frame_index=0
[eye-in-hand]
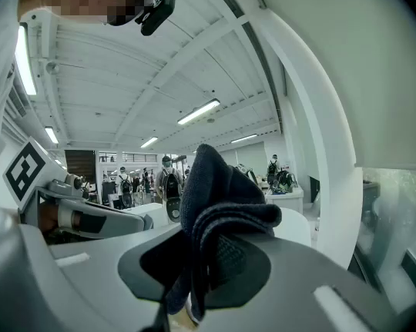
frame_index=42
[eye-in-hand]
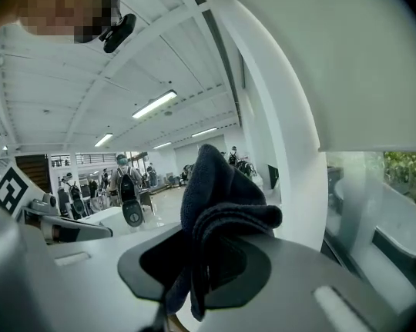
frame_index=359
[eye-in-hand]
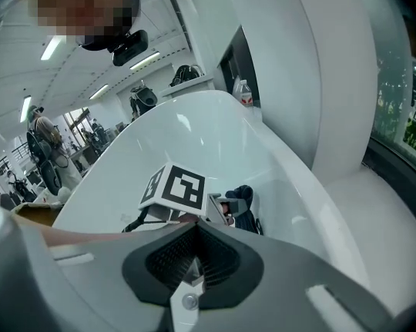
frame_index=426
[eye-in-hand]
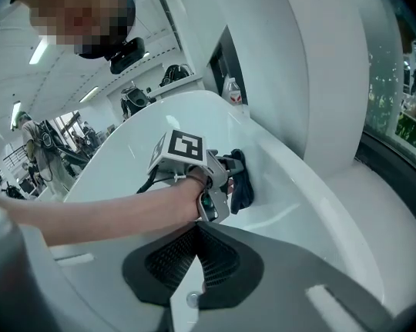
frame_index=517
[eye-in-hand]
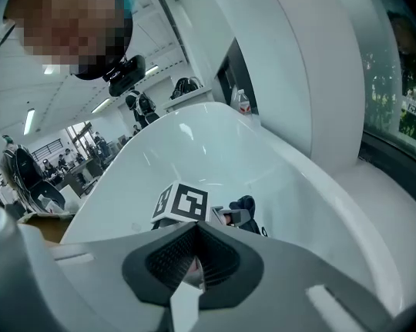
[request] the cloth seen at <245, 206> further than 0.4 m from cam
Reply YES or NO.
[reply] NO.
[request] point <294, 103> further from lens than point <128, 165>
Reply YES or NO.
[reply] NO.
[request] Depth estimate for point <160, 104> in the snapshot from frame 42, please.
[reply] Approximately 2.06 m.
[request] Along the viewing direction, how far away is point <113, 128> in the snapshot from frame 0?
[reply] Approximately 2.75 m.
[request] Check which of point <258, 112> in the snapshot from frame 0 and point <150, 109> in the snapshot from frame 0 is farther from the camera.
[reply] Point <258, 112> in the snapshot from frame 0.
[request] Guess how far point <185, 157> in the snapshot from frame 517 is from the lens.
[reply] Approximately 0.83 m.
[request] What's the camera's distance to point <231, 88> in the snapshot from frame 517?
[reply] Approximately 1.23 m.
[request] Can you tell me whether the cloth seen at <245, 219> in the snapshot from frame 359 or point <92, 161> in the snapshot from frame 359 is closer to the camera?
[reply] The cloth seen at <245, 219> in the snapshot from frame 359.
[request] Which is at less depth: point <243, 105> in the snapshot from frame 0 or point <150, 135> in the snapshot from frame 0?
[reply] Point <243, 105> in the snapshot from frame 0.
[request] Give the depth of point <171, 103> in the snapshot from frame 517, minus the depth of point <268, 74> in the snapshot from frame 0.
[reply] -0.77 m.
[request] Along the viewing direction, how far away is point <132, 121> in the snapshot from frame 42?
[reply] Approximately 2.96 m.
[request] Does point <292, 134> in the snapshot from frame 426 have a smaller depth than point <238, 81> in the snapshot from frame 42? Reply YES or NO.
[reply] YES.
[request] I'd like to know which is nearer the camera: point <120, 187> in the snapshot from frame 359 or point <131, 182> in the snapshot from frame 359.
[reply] Point <120, 187> in the snapshot from frame 359.
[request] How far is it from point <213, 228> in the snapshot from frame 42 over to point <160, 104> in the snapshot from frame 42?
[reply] Approximately 2.56 m.
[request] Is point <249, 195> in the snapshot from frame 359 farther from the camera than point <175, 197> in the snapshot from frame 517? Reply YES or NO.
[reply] YES.
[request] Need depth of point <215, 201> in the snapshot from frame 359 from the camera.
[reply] Approximately 0.17 m.
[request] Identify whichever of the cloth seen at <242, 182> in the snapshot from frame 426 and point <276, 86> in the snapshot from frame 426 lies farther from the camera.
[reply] The cloth seen at <242, 182> in the snapshot from frame 426.
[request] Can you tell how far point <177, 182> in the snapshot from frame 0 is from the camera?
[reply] Approximately 2.03 m.
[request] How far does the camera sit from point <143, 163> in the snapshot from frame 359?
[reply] Approximately 0.67 m.
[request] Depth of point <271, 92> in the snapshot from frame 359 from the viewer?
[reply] Approximately 0.20 m.
